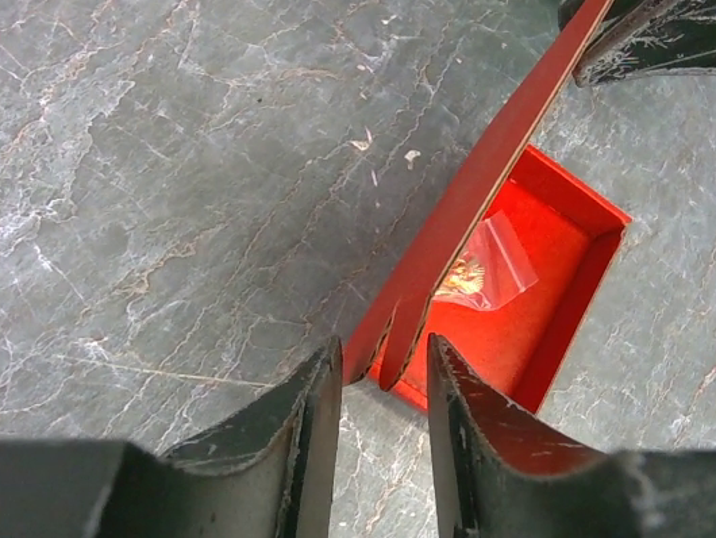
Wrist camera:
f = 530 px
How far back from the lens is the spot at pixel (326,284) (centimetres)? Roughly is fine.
23 cm

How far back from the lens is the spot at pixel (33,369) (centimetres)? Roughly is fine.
20 cm

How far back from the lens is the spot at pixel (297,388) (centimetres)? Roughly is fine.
11 cm

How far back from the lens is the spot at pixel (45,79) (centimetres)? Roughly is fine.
23 cm

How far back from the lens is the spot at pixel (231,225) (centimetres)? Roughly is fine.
23 cm

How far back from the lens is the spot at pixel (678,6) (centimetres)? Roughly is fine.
16 cm

